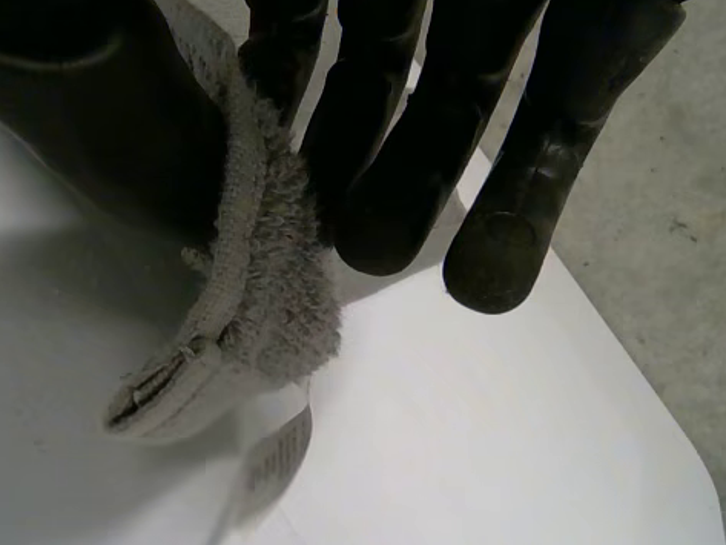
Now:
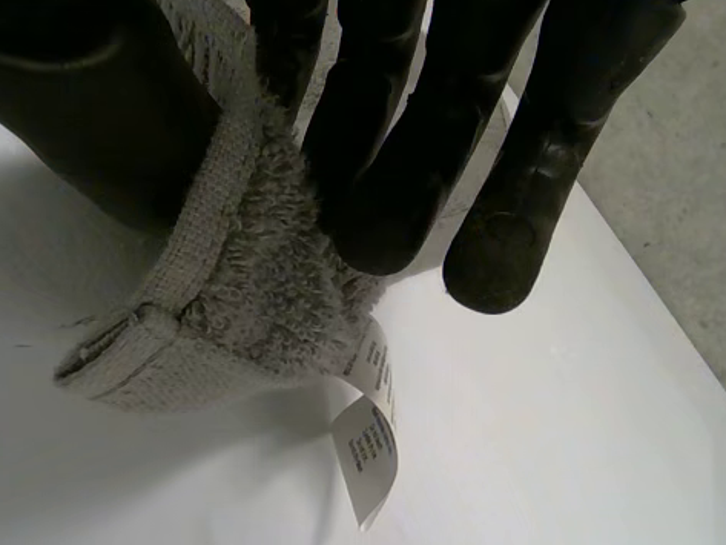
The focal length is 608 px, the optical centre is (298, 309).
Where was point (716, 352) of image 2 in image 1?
[653, 366]
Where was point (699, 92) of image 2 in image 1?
[628, 120]
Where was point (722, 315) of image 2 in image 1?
[657, 331]
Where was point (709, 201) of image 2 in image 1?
[642, 223]
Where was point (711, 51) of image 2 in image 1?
[638, 82]
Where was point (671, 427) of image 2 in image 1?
[602, 441]
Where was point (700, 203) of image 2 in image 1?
[634, 224]
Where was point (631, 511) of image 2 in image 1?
[553, 526]
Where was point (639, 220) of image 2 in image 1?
[578, 240]
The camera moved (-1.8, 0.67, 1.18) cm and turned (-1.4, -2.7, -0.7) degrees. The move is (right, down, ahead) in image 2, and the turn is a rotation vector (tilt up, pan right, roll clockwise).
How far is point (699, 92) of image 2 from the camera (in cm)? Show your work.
Match in image 1: (628, 120)
Lens distortion: small
With the camera's turn undone = (628, 120) rotated by (1.4, 2.7, 0.7) degrees = (671, 102)
Disparity in x = 671 − 699 = -28 px
Pixels from centre = 671 − 298 = 373 px
Depth = (focal length × move right − pixels from centre × move ahead) ÷ disparity = (608 × (-1.8) − 373 × 1.18) ÷ (-28) = (-1094.4 − 440.14) ÷ (-28) = -1534.54 ÷ (-28) = 54.8 cm
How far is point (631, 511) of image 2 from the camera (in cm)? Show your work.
Match in image 1: (553, 526)
Lens distortion: small
With the camera's turn undone = (553, 526) rotated by (1.4, 2.7, 0.7) degrees = (582, 517)
Disparity in x = 582 − 631 = -49 px
Pixels from centre = 582 − 298 = 284 px
Depth = (focal length × move right − pixels from centre × move ahead) ÷ disparity = (608 × (-1.8) − 284 × 1.18) ÷ (-49) = (-1094.4 − 335.12) ÷ (-49) = -1429.52 ÷ (-49) = 29.2 cm
